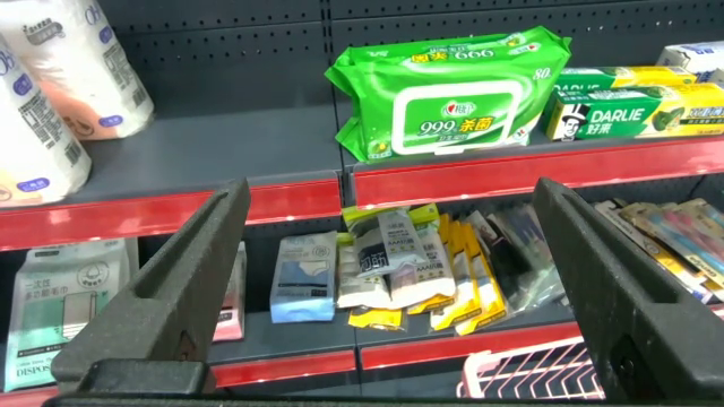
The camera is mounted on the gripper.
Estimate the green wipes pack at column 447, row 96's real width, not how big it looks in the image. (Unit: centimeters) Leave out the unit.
10.8

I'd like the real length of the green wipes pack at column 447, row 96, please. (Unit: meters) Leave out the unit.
0.188

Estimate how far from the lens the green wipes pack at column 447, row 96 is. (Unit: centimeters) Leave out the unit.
32.3

